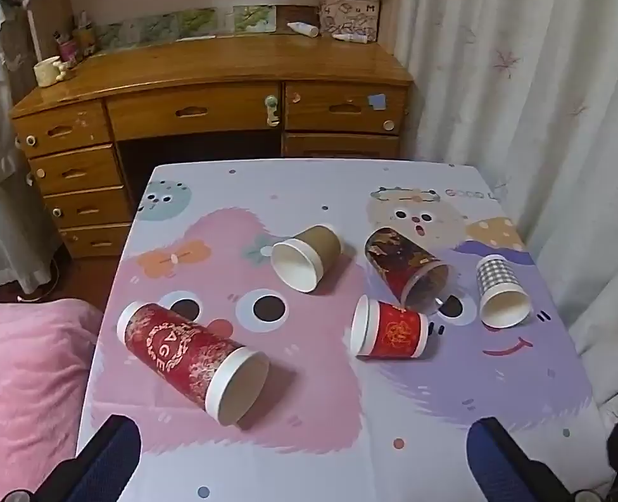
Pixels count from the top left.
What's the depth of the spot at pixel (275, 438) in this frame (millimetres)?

roughly 409mm

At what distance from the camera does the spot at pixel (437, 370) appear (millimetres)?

roughly 484mm

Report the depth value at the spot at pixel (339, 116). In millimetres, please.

roughly 1137mm

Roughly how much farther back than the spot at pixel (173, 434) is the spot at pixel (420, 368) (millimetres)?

roughly 85mm

